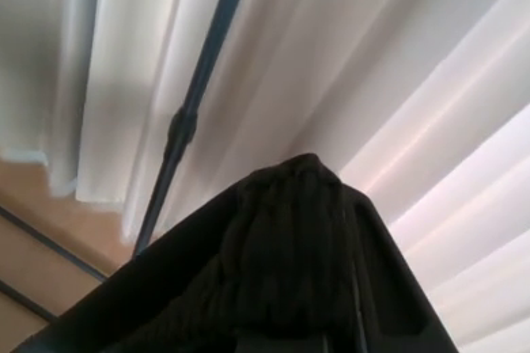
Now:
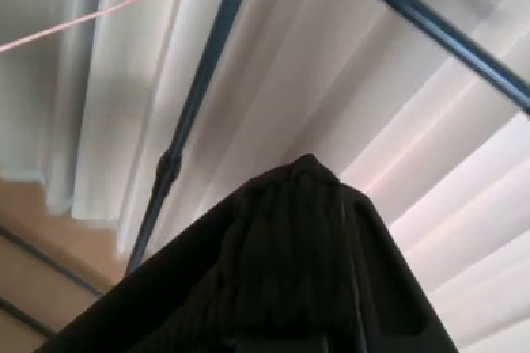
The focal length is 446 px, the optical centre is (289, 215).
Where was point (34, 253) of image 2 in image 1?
[36, 236]
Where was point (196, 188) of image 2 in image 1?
[208, 164]
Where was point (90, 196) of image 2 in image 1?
[94, 178]
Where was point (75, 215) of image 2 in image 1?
[79, 197]
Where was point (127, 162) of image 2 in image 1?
[134, 139]
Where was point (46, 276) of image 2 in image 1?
[49, 260]
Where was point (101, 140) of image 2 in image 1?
[107, 114]
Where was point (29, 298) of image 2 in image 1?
[31, 282]
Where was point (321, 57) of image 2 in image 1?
[349, 14]
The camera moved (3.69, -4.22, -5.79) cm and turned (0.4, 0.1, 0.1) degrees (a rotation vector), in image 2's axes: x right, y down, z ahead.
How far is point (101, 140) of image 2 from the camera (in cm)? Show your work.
Same point in image 1: (107, 114)
Lens distortion: small
With the camera's turn undone = (107, 114) rotated by (-0.4, -0.1, -0.1) degrees = (106, 118)
Disparity in y = 118 - 140 = -22 px
Pixels from centre = 118 - 215 = -97 px
Depth = (focal length · move down - pixels from centre · move ahead) / disparity = (446 · (-4.22) - (-97) · (-5.79)) / (-22) = (-1882.12 - 561.63) / (-22) = -2443.75 / (-22) = 111.1 cm
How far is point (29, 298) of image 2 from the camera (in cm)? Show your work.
Same point in image 1: (31, 282)
Lens distortion: small
With the camera's turn undone = (31, 282) rotated by (-0.4, -0.1, -0.1) degrees = (30, 286)
Disparity in y = 286 - 298 = -12 px
Pixels from centre = 286 - 215 = 71 px
Depth = (focal length · move down - pixels from centre · move ahead) / disparity = (446 · (-4.22) - 71 · (-5.79)) / (-12) = (-1882.12 - (-411.09)) / (-12) = -1471.03 / (-12) = 122.6 cm
